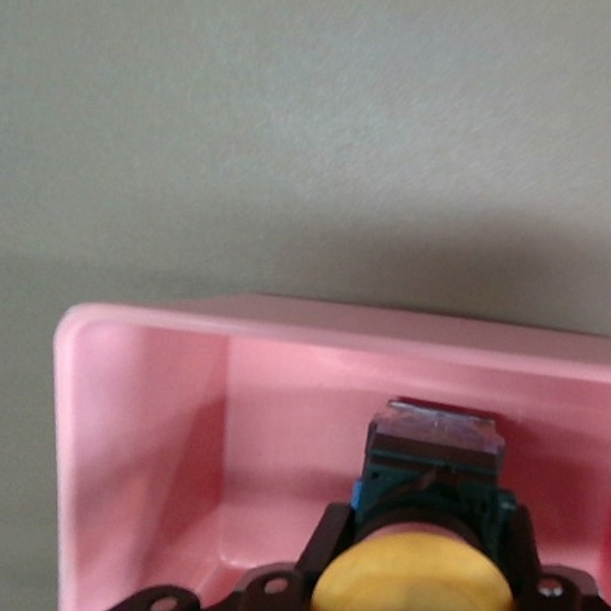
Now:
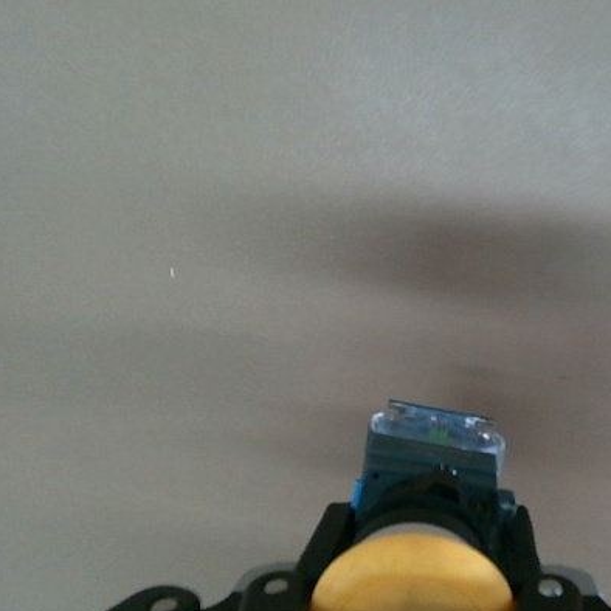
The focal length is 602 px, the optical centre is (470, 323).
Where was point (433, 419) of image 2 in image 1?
moved
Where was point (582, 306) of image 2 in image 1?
out of view
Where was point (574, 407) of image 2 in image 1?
out of view
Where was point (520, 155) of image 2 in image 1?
out of view
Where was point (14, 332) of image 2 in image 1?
out of view
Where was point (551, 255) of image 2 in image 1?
out of view
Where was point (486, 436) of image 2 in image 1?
moved
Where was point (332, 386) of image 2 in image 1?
out of view
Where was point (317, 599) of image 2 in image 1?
on the gripper
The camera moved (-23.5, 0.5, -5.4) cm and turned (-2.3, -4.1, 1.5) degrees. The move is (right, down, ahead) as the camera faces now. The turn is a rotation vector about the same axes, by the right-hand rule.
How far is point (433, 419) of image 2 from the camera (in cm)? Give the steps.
In image 1: it moved, so can't triangulate
Depth ≈ 17.4 cm
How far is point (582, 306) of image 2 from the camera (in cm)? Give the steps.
In image 1: out of view, so can't triangulate
Depth ≈ 24.8 cm
